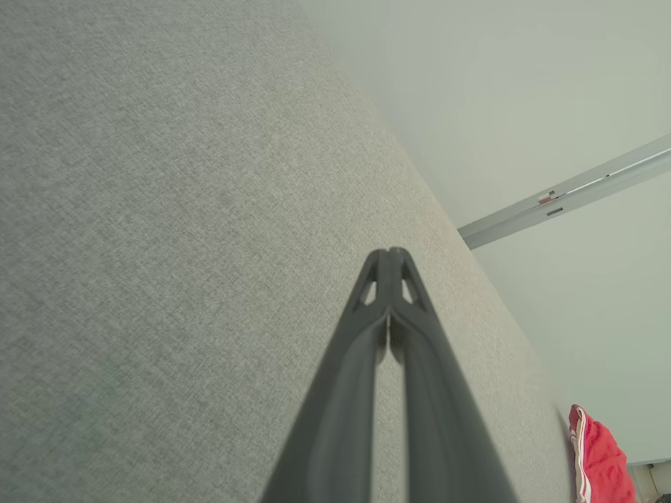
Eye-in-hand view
- I'm checking: the spot at pixel x=300, y=14 further than 28 in from the camera? Yes or no?
- no
- Tell me the distance from the viewpoint to the spot at pixel x=547, y=57. No need to be exact. Reply in plain English.
- Close to 23 in.
- Quick one: depth of the spot at pixel x=546, y=200? No need to be exact. Reply in plain English.
- Its depth is about 29 in.
- Please tell me the depth of the spot at pixel x=246, y=230 as seen from the camera. No need to be exact. Reply in plain English.
- It's roughly 8 in from the lens.
- Give the depth of the spot at pixel x=349, y=161 relative to the camera. No need to be exact. Reply in plain English.
- It's about 13 in away.
- How much more distant than the spot at pixel x=512, y=360 is the spot at pixel x=652, y=441? No need to be exact. Reply in plain English.
- Just about 23 in.
